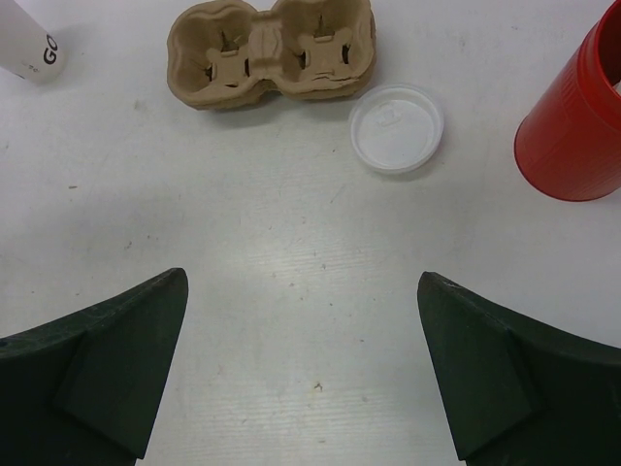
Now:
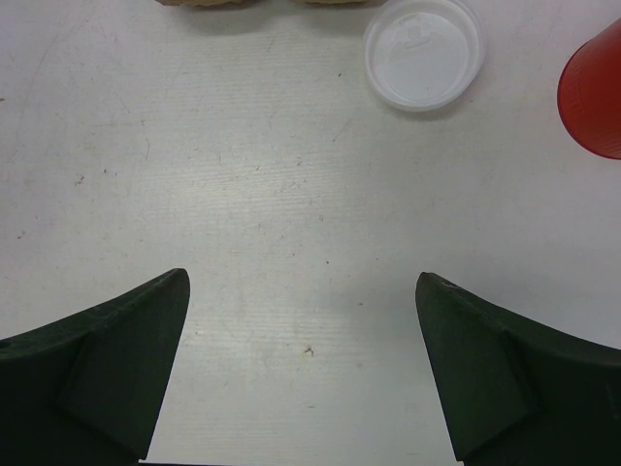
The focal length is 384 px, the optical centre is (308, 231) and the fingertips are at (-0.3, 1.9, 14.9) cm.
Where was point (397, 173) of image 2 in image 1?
[386, 224]
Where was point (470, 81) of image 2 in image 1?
[436, 146]
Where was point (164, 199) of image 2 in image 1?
[195, 257]
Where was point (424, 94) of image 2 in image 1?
[401, 159]
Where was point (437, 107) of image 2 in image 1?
[413, 168]
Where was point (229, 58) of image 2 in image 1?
[247, 144]
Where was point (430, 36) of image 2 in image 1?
[401, 116]
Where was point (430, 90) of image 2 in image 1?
[405, 156]
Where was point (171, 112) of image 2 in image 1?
[202, 187]
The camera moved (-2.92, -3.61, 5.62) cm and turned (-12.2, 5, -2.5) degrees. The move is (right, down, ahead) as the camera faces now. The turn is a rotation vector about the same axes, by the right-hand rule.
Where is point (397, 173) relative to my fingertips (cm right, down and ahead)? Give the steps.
In image 1: (386, 224)
Lens distortion: small
Without the rotation = (386, 224) rotated by (12.2, -5, 2.5) degrees = (355, 144)
Disparity in x = 355 - 397 = -42 px
Pixels from centre = 355 - 308 = 47 px
Depth = (focal length * move right - pixels from centre * move ahead) / disparity = (384 * (-2.92) - 47 * 5.62) / (-42) = (-1121.28 - 264.14) / (-42) = -1385.42 / (-42) = 33.0 cm
Right of the camera = (x - centre x) * depth / focal length = (397 - 308) * 33.0 / 384 = 7.6 cm
Down from the camera = (y - centre y) * depth / focal length = (173 - 231) * 33.0 / 384 = -5.0 cm
From the fingertips = (right, down, depth) - fingertips = (7.6, -5.0, 33.0) - (-0.3, 1.9, 14.9) = (7.9, -6.9, 18.1) cm
Would the fingertips close on that exact spot? no
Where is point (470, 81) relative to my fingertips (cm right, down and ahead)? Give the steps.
In image 1: (436, 146)
Lens distortion: small
Without the rotation = (436, 146) rotated by (12.2, -5, 2.5) degrees = (413, 64)
Disparity in x = 413 - 470 = -57 px
Pixels from centre = 413 - 308 = 105 px
Depth = (focal length * move right - pixels from centre * move ahead) / disparity = (384 * (-2.92) - 105 * 5.62) / (-57) = (-1121.28 - 590.1) / (-57) = -1711.38 / (-57) = 30.0 cm
Right of the camera: about 12.8 cm
Down from the camera: about -11.9 cm
From the fingertips = (right, down, depth) - fingertips = (12.8, -11.9, 30.0) - (-0.3, 1.9, 14.9) = (13.1, -13.8, 15.1) cm
Would the fingertips close on that exact spot? no
